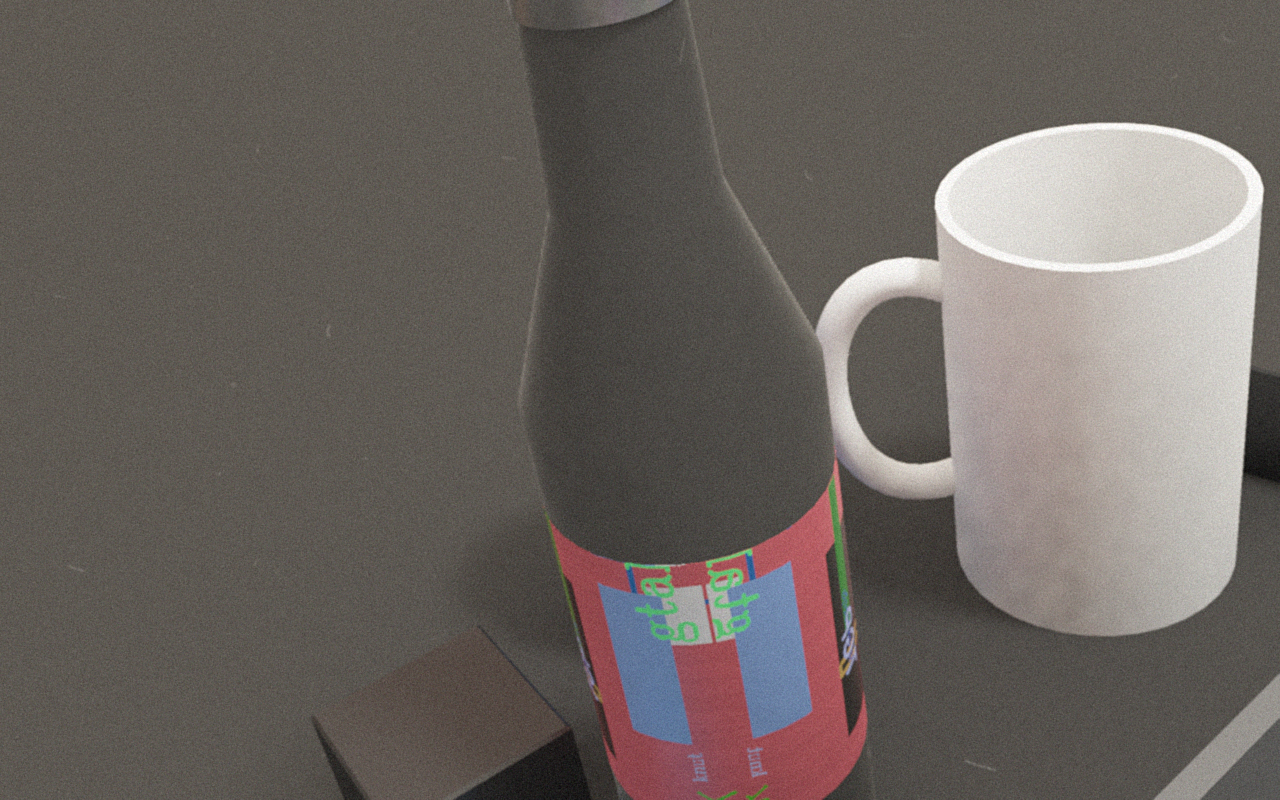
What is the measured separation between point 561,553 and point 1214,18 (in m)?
0.560

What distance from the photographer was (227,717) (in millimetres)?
433

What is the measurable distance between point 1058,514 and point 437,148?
17.74 inches

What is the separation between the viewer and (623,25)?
236 mm

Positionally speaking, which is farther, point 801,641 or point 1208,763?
point 801,641

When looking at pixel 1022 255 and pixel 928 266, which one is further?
pixel 1022 255

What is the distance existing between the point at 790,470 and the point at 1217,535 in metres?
0.173

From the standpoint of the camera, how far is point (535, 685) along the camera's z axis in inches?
16.62

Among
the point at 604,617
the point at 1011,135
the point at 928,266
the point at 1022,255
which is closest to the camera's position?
the point at 604,617

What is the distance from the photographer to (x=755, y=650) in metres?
0.291

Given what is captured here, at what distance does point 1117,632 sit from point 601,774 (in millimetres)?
143

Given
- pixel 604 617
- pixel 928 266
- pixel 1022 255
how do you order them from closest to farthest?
1. pixel 604 617
2. pixel 928 266
3. pixel 1022 255

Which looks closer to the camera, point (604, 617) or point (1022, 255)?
point (604, 617)

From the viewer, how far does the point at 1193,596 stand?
1.308 ft

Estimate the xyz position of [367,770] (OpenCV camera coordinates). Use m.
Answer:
(-0.062, 0.085, 0.341)

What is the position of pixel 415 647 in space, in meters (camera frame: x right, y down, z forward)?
(-0.067, 0.074, 0.444)

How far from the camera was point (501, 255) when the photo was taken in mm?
642

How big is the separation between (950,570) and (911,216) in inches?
8.58

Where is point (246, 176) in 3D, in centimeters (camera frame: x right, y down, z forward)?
(-20.1, -11.4, 76.1)

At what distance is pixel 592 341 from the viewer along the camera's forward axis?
0.262m

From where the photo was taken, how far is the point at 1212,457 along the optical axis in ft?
1.231

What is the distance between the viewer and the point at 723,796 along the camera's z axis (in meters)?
0.313

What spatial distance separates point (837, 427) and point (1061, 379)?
0.072 meters
